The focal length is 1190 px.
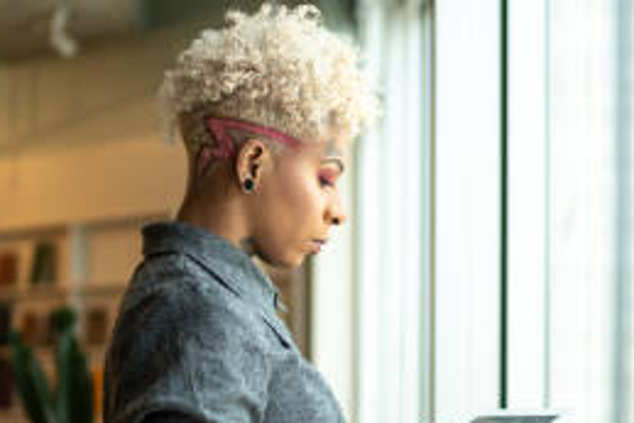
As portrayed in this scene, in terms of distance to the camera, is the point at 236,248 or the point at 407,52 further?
the point at 407,52

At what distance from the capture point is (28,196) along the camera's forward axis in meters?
8.16

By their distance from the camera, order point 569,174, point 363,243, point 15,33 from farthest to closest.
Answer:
point 15,33
point 363,243
point 569,174

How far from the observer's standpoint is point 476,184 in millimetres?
2319

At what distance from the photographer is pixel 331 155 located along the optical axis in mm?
1441

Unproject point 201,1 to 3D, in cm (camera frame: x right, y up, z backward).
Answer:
(-67, 123, -709)

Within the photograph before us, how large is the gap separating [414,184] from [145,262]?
2797mm

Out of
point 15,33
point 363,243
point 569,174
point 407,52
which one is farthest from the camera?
point 15,33

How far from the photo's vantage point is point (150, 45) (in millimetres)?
7422

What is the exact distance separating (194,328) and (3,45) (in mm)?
7044

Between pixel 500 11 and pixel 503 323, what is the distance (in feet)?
1.98

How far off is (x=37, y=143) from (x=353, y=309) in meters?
3.56

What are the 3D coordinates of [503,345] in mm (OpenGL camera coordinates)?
(346, -250, -2196)

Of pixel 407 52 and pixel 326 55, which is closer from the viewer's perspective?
pixel 326 55

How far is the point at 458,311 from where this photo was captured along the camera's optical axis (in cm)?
232

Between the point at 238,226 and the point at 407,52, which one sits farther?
the point at 407,52

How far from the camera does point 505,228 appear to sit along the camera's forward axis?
2.17m

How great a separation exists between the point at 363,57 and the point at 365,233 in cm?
348

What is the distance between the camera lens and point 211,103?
1.41 metres

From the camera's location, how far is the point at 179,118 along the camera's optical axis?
1.47 metres

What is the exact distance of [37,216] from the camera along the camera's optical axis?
26.5ft

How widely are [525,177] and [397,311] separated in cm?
215

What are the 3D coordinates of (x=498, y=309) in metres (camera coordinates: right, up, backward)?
(0.35, -0.19, -2.26)
